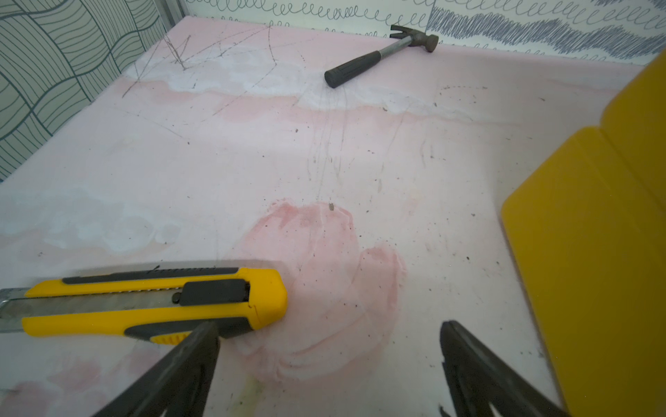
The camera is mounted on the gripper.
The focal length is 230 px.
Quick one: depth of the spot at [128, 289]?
0.127 metres
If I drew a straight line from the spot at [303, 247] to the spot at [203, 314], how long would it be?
0.067 metres
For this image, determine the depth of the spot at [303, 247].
0.159 metres
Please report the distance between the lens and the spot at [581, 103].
0.257 metres
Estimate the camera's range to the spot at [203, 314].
0.119 metres
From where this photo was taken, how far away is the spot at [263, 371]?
0.121 metres
